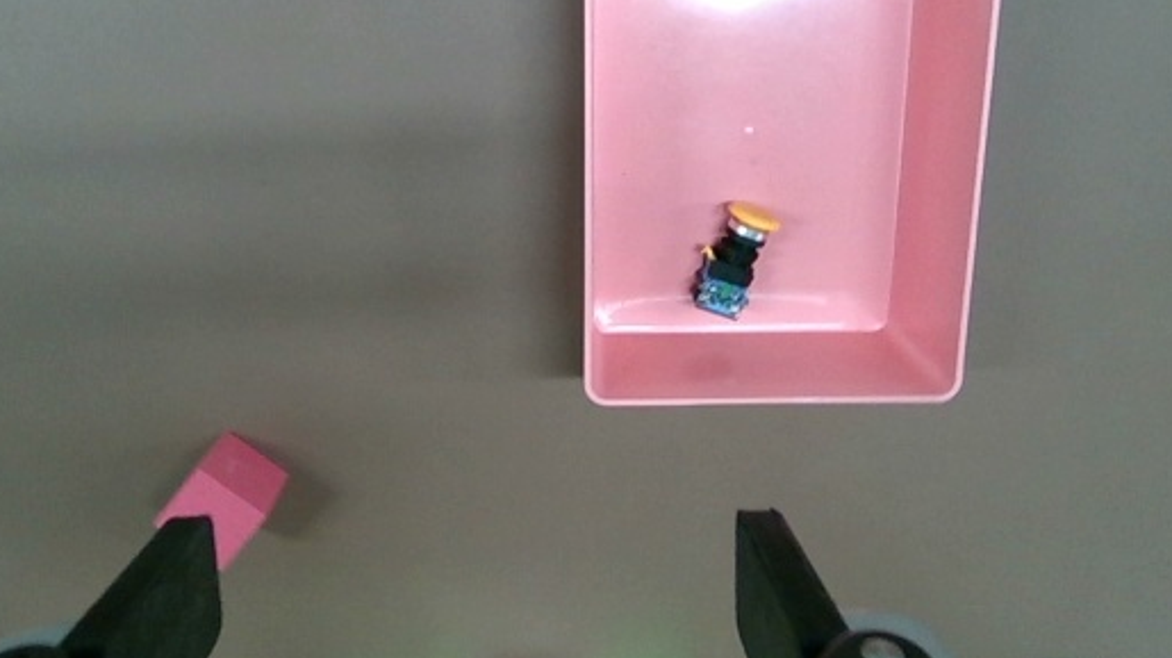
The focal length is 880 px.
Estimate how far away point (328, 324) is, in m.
0.668
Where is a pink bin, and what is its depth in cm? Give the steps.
Location: (790, 30)
Edge pixels: (588, 140), (984, 140)
Size in the image = 984 − 588 = 396 px
True size ≈ 25.6 cm
Depth = focal length × true size ÷ size in the image = 880 × 25.6 ÷ 396 = 56.9 cm
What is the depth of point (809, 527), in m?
0.700
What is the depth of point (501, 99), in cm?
62.6
